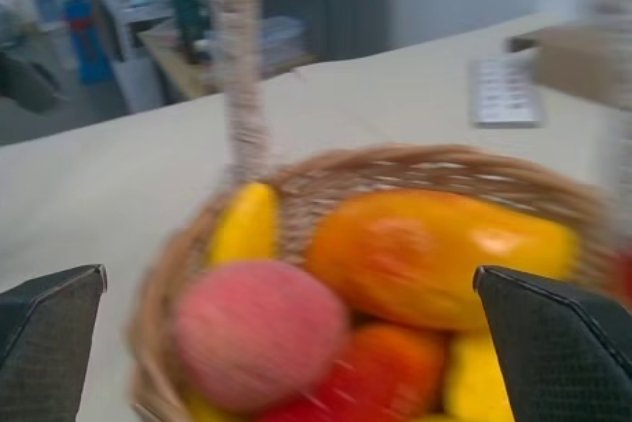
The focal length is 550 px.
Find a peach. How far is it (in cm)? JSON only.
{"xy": [260, 331], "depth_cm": 19.2}
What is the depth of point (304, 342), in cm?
19.6
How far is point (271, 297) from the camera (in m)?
0.199
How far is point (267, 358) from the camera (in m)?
0.191
